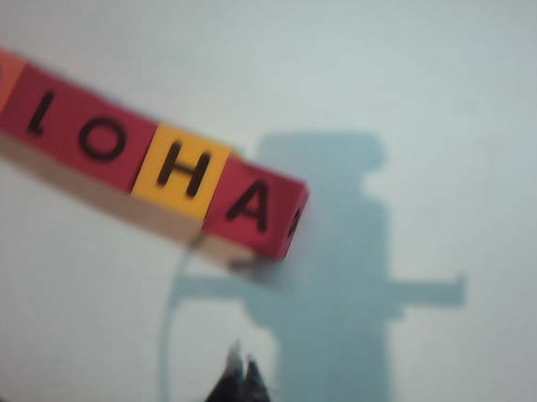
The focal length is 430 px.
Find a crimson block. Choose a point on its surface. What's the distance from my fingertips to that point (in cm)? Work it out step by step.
Where the fingertips would meet: at (243, 371), depth ≈ 9.6 cm
Crimson block: at (90, 133), depth ≈ 27.1 cm
Forward = object depth - fingertip depth = 27.1 - 9.6 = 17.5 cm
Right of the fingertips ≈ -11.2 cm
Down from the fingertips ≈ -8.1 cm
Distance = √(forward² + right² + down²) = √(17.5² + (-11.2)² + (-8.1)²) = 22.3 cm
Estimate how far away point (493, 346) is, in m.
0.280
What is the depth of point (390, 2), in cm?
31.1
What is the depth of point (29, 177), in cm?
32.8
